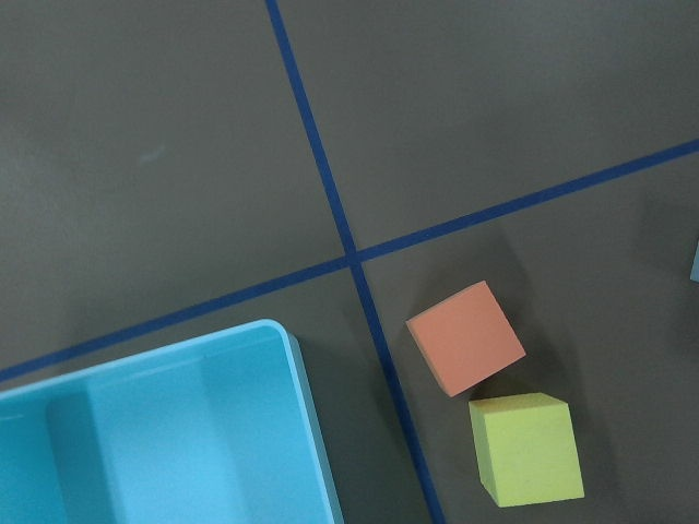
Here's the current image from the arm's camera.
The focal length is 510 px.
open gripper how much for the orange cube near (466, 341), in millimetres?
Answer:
~66mm
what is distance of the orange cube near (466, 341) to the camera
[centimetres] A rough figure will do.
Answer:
~37cm
